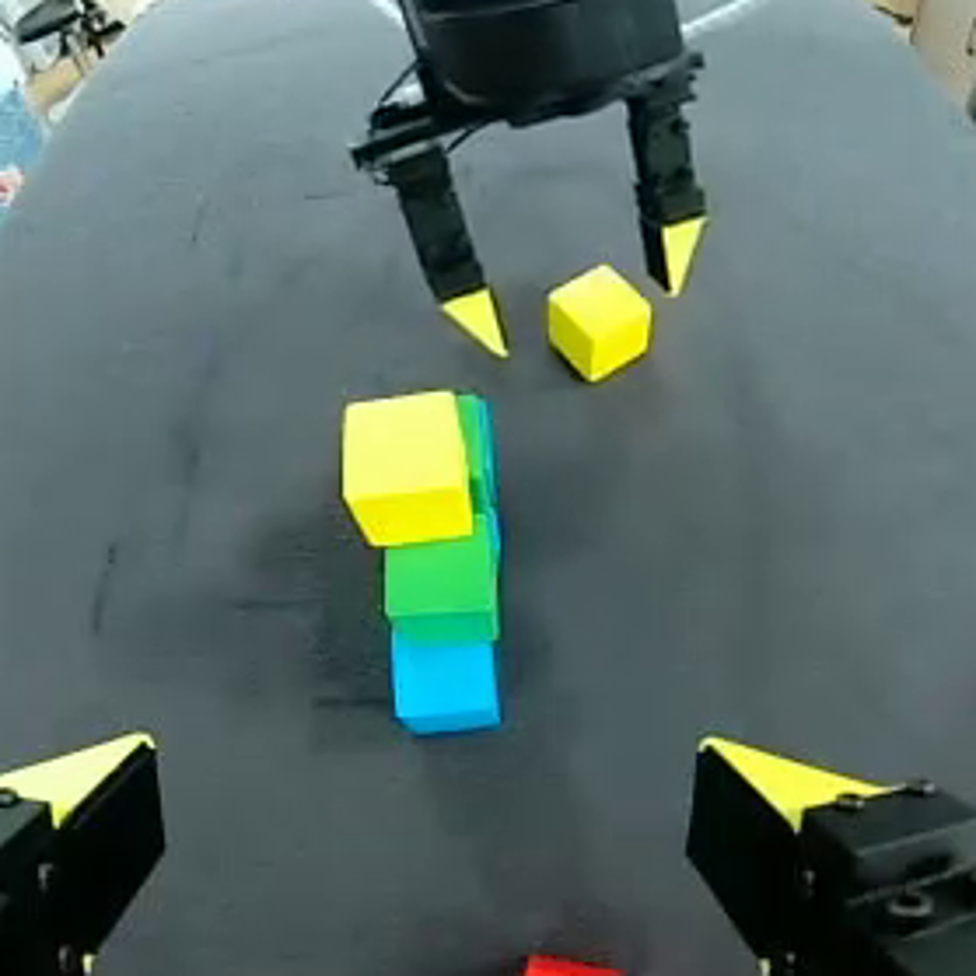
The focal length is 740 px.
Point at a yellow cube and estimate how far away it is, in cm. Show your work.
Pixel: (603, 323)
Endpoints: (573, 282), (625, 361)
Apparent span = sqrt((625 - 573)**2 + (361 - 282)**2) = 95 px
Physical span ~ 3.9 cm
Depth = focal length * physical span / apparent span = 740 * 3.9 / 95 = 30.4 cm
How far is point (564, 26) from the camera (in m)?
0.159
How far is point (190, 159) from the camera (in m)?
0.434
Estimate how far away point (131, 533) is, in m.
0.300
